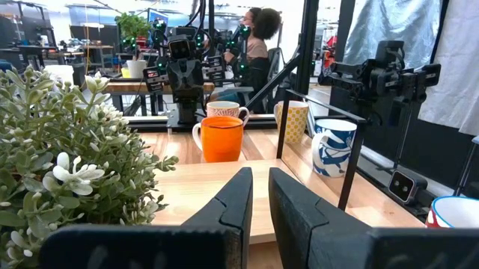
fingers to the red-and-white patterned mug at 454,209 forward along the gripper's pointing direction:
11.7 centimeters
offset from gripper axis to the red-and-white patterned mug at 454,209:
21.6 centimeters to the right; 10.5 centimeters down
the white handle at 197,127 offset from gripper (L/R):
10.9 centimeters to the left
fingertip approach offset of the white handle at 197,127:
41.6 centimeters
